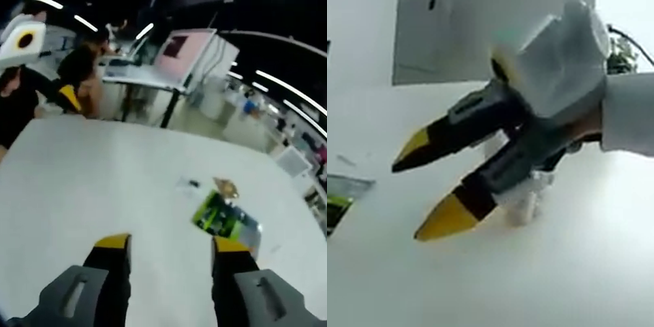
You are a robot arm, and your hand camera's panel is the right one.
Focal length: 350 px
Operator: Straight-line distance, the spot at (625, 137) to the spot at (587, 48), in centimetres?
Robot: 7.6 cm
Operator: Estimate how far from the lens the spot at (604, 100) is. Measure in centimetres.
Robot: 24.7 cm
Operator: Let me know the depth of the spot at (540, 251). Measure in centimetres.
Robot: 37.6 cm
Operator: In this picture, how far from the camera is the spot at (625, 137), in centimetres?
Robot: 24.9 cm
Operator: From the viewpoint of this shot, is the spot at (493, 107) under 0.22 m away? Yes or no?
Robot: no
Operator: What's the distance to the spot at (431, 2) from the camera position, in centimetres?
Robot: 336.5 cm
